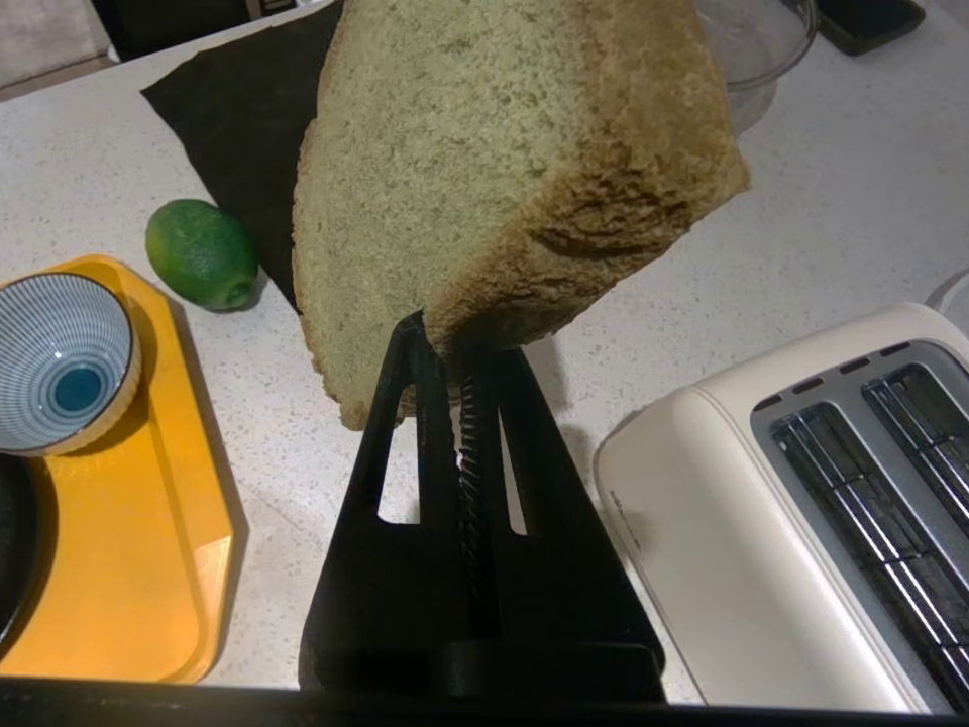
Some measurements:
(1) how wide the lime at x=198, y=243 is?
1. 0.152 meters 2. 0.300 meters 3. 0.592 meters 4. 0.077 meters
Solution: 4
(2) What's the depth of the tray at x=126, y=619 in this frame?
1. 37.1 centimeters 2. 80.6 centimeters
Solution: 1
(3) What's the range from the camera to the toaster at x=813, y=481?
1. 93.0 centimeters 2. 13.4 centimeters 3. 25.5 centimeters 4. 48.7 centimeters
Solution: 3
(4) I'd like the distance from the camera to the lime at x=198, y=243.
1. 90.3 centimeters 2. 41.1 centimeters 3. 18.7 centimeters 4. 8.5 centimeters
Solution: 2
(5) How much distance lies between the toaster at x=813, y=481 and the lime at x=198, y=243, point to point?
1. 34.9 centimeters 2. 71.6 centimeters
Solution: 1
